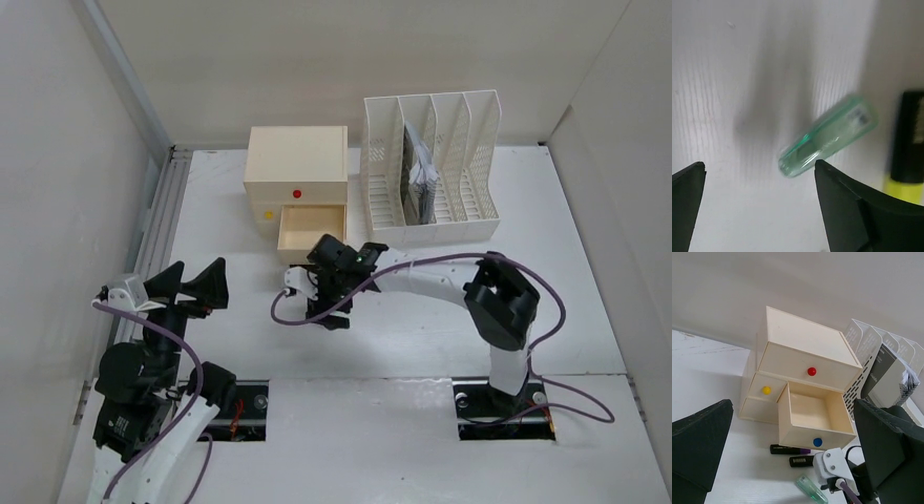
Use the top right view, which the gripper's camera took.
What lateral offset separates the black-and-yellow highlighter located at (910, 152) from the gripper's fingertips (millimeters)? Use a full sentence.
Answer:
To line the gripper up with the black-and-yellow highlighter located at (910, 152), it needs to move 113 mm right.
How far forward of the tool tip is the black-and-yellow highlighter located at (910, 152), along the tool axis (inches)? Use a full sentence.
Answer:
For the fingertips to be even with the black-and-yellow highlighter located at (910, 152), the arm must advance 0.6 in.
